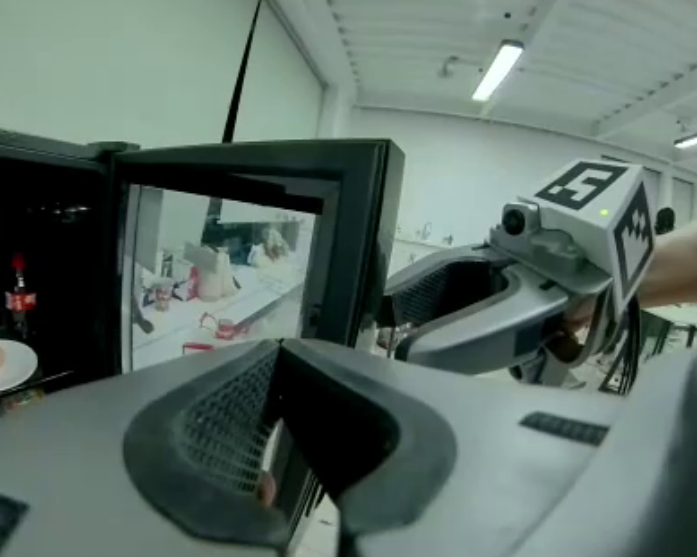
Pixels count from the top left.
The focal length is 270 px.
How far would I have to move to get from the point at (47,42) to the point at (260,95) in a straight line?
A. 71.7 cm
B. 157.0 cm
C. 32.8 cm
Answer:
B.
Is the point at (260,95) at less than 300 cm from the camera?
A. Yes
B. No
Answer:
A.
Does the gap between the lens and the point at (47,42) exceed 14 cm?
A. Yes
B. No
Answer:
A.
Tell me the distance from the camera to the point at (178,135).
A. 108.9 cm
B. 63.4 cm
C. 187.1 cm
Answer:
A.
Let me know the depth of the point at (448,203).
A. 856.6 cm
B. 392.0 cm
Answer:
B.
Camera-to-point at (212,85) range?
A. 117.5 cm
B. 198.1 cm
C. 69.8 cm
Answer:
A.
